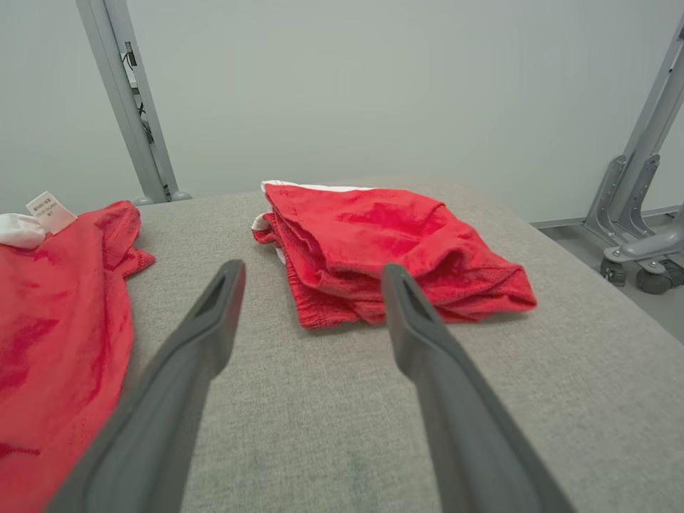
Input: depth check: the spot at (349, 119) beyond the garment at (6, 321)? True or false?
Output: true
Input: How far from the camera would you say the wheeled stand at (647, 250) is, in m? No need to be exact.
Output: 0.76m
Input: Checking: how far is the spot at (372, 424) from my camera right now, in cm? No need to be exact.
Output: 17cm
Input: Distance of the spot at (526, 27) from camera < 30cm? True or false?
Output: false
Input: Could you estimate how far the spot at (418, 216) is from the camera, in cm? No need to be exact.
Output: 28cm
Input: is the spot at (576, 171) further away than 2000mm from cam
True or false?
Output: false
